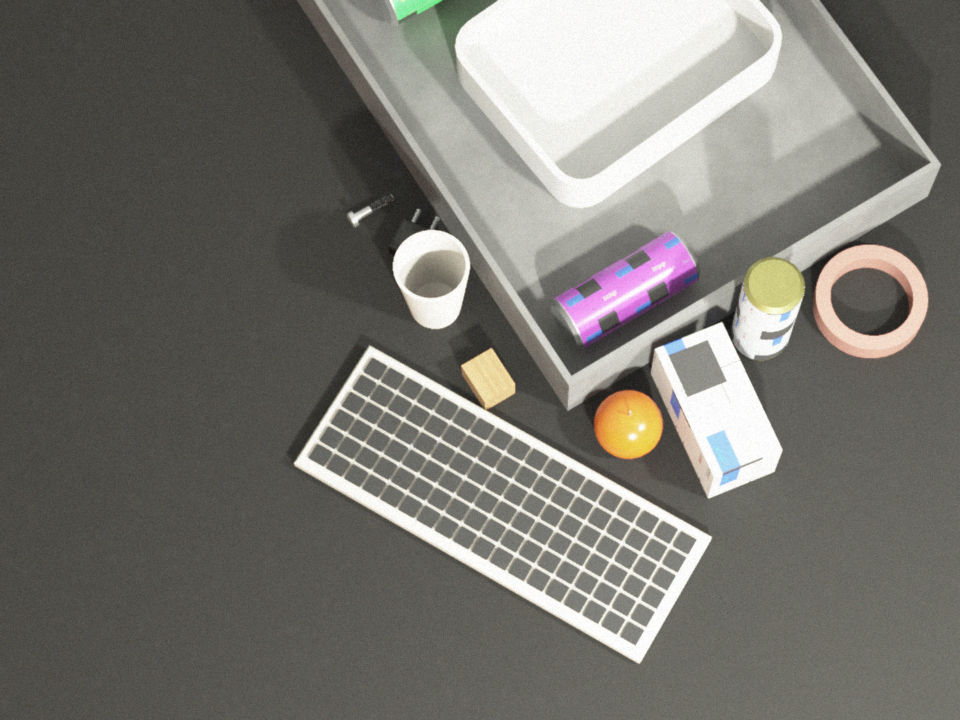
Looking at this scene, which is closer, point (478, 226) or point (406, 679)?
point (406, 679)

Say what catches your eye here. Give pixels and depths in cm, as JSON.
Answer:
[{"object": "can", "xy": [625, 290], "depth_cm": 210.3}, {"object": "bin", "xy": [610, 80], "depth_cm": 222.4}]

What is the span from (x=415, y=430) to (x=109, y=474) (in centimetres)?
28.1

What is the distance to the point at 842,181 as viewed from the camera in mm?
2190

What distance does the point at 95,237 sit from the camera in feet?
7.177

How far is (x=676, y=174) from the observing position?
2.195m

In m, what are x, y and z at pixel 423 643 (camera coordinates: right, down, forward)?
(-0.050, 0.251, 2.059)

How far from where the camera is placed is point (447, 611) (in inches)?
81.41

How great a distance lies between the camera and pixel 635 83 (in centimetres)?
222.2

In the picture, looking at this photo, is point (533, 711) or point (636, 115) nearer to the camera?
point (533, 711)

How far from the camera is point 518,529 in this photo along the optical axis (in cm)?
207.3

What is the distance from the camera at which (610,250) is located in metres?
2.172

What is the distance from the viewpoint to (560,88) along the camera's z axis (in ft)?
7.290

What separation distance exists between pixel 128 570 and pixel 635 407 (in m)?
0.477

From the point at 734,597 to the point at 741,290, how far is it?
0.273 m

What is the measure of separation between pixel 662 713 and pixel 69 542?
0.552 meters

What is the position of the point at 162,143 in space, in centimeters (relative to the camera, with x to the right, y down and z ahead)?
(-30.3, -20.6, 221.7)
